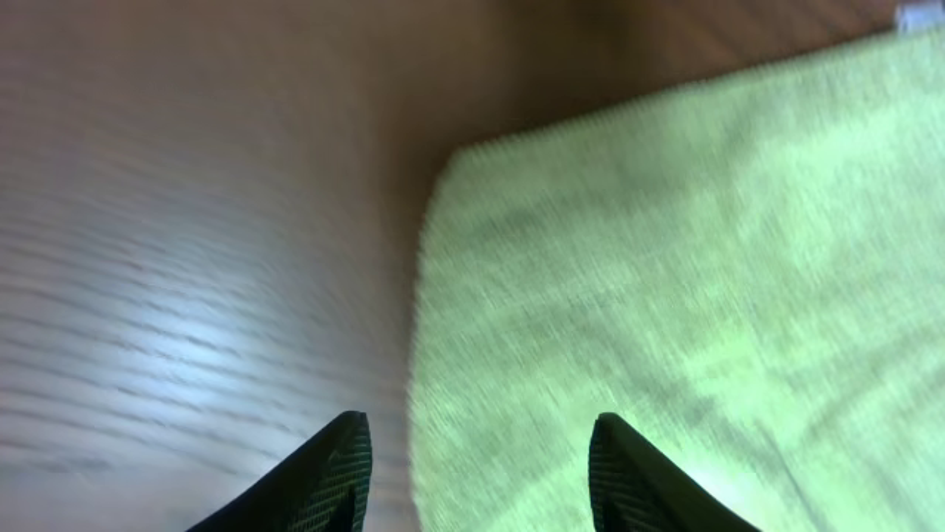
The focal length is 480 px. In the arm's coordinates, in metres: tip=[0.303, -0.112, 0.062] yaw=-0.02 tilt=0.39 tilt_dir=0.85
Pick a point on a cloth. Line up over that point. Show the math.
Cloth: pixel (684, 251)
Where the gripper would land: (417, 330)
Offset right in the image ≈ 0.104 m
Offset up in the image ≈ 0.025 m
Image right, in the arm's axes = (cos(yaw), sin(yaw)) = (cos(-0.02), sin(-0.02)) = (1.000, -0.020)
Image up, in the arm's axes = (-sin(yaw), cos(yaw)) = (0.020, 1.000)
Move = offset right · image right + offset up · image up = 0.104 · (1.000, -0.020) + 0.025 · (0.020, 1.000) = (0.104, 0.023) m
Target = tip + move = (0.303, -0.112) + (0.104, 0.023) = (0.407, -0.089) m
Length of the move = √(0.104² + 0.023²) = 0.107 m
Already lined up (within 0.02 m)? 0.107 ≥ 0.02, so no
